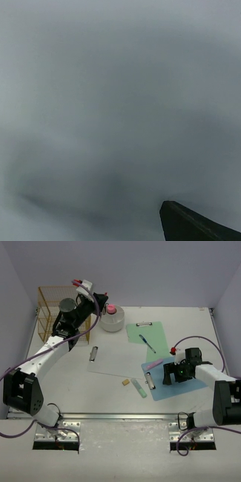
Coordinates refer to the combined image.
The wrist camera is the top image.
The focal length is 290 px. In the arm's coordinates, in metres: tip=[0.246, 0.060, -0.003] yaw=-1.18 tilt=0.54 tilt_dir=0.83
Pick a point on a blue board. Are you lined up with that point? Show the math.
Blue board: at (97, 96)
Spot straight below the gripper: (81, 198)
Offset right in the picture: about 0.009 m
Offset up in the picture: about 0.056 m
Picture right, in the arm's axes = (cos(yaw), sin(yaw)) = (cos(-1.18), sin(-1.18)) = (0.381, -0.925)
Picture up, in the arm's axes = (-sin(yaw), cos(yaw)) = (0.925, 0.381)
Move = offset right * picture right + offset up * picture up = 0.009 * (0.381, -0.925) + 0.056 * (0.925, 0.381) = (0.055, 0.013) m
Goal = tip + move = (0.246, 0.060) + (0.055, 0.013) = (0.301, 0.073) m
Length of the move = sqrt(0.055^2 + 0.013^2) = 0.057 m
Lined up (within 0.02 m)? 0.057 >= 0.02, so no
